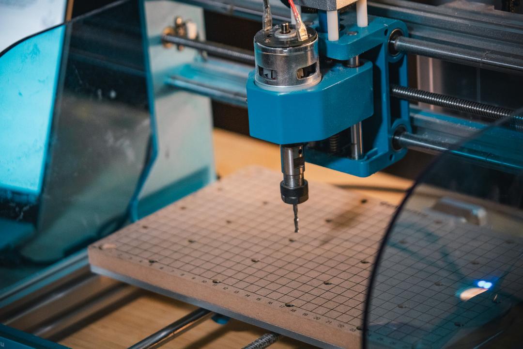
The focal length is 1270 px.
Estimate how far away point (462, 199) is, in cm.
77.8
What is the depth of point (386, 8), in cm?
97.2
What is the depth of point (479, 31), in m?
0.930
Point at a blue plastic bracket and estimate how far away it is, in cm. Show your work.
Location: (312, 106)
Endpoints: (249, 123), (371, 91)
Size in pixels = √((371 - 249)² + (123 - 91)²) = 126 px
Real size ≈ 8.6 cm
Distance from the camera = focal length · real size / size in pixels = 1270 · 8.6 / 126 = 86.7 cm
